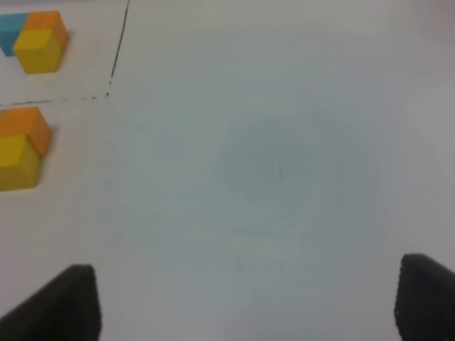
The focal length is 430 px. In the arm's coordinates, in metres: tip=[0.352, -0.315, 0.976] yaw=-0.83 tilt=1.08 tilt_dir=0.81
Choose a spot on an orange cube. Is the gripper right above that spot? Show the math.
Orange cube: at (25, 124)
Going straight down, the gripper lands: below the picture
Gap right in the picture ≈ -0.239 m
Gap up in the picture ≈ 0.275 m
Picture right, in the arm's axes = (cos(yaw), sin(yaw)) = (cos(-0.83), sin(-0.83)) = (0.675, -0.738)
Picture up, in the arm's axes = (-sin(yaw), cos(yaw)) = (0.738, 0.675)
Move = gap right × picture right + gap up × picture up = -0.239 × (0.675, -0.738) + 0.275 × (0.738, 0.675) = (0.042, 0.362) m
New position = tip + move = (0.352, -0.315) + (0.042, 0.362) = (0.394, 0.047) m
Distance to move = √(0.042² + 0.362²) = 0.364 m
Lined up (within 0.02 m)? 0.364 ≥ 0.02, so no
